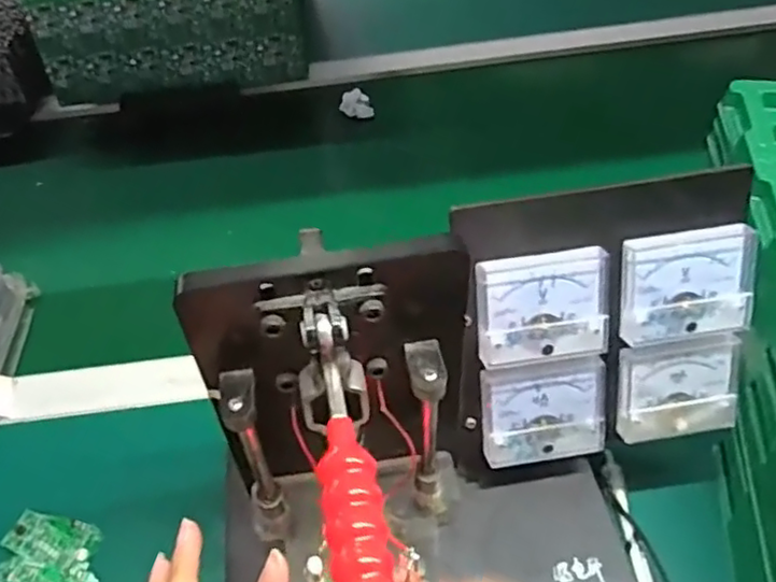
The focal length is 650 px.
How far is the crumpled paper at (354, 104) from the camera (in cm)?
78.1
